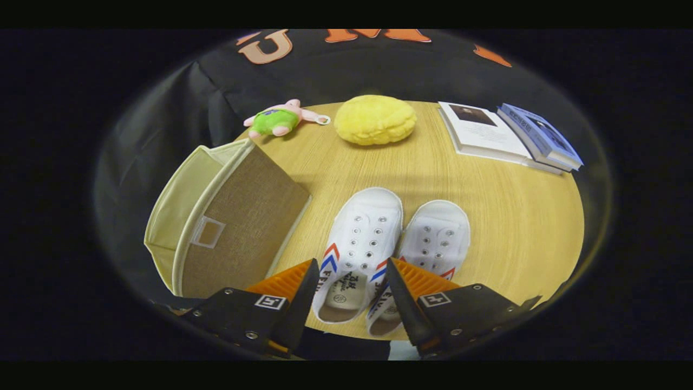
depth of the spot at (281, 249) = 249 mm.
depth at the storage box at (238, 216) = 160 mm.
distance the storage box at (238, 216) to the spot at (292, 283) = 109 mm.
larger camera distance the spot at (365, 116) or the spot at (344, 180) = The spot at (344, 180).
